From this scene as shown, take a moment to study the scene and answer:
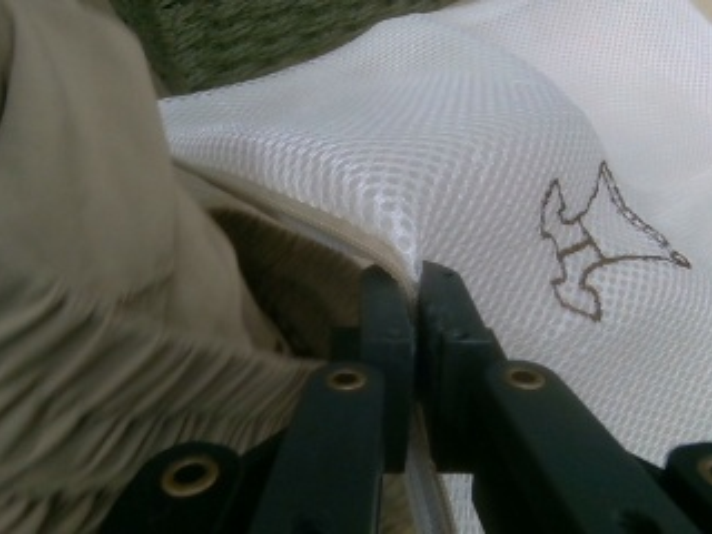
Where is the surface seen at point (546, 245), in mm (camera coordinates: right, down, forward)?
(61, -7, 153)

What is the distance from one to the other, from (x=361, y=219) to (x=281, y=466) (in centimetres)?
6.2

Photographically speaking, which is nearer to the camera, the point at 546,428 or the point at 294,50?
the point at 546,428

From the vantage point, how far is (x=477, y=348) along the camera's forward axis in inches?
2.92

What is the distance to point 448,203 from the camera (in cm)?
12.3

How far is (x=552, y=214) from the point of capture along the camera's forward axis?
0.156 meters

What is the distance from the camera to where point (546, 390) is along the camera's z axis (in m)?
0.065

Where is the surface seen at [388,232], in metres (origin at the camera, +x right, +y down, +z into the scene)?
(0.007, -0.007, 0.100)

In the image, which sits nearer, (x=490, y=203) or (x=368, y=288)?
(x=368, y=288)

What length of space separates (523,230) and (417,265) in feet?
0.210

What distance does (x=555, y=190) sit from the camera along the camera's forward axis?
15.6cm

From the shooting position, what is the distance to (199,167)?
5.61 inches

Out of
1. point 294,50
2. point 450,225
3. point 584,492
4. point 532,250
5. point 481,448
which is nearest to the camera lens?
point 584,492

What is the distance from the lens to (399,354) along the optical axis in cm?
7.6

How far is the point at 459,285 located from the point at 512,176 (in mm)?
63

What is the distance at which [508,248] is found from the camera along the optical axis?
143 millimetres

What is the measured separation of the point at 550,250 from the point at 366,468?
0.121 meters

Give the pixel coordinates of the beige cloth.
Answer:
(56, 277)
